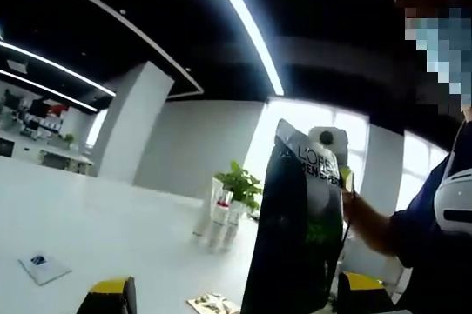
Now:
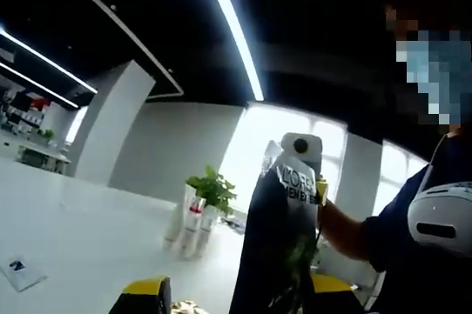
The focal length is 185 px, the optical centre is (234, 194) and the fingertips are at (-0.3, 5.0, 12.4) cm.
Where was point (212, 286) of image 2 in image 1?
[240, 279]
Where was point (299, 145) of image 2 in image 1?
[324, 138]
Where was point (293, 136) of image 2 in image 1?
[318, 129]
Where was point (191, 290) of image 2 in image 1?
[219, 283]
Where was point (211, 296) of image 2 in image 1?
[239, 289]
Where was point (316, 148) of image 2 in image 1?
[342, 141]
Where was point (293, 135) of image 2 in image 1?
[318, 128]
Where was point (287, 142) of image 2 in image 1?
[314, 135]
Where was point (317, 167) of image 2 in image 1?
[343, 159]
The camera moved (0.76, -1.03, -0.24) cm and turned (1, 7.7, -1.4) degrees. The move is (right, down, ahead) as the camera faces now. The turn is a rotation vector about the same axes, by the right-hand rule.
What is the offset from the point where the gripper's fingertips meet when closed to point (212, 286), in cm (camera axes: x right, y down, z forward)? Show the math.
Match in image 1: (240, 279)
Lens distortion: small
Corrected for the turn = (240, 279) rotated by (-1, -7.7, 1.4) degrees = (213, 283)
Disparity in y = 283 − 286 = -3 px, too small to triangulate
Estimated depth ≈ 34.7 cm
Right of the camera ≈ -4.6 cm
Down from the camera ≈ 19.1 cm
From the fingertips = (right, down, depth) − fingertips = (-4.6, 19.1, 34.7) − (-0.3, 5.0, 12.4) = (-4.3, 14.1, 22.3) cm
Between the fingers? no
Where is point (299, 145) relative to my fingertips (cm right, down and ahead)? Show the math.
Match in image 1: (324, 138)
Lens distortion: too large to triangulate
Estimated depth ≈ 26.4 cm
Right of the camera ≈ 10.0 cm
Down from the camera ≈ -7.5 cm
From the fingertips = (right, down, depth) − fingertips = (10.0, -7.5, 26.4) − (-0.3, 5.0, 12.4) = (10.3, -12.5, 14.0) cm
Between the fingers? no
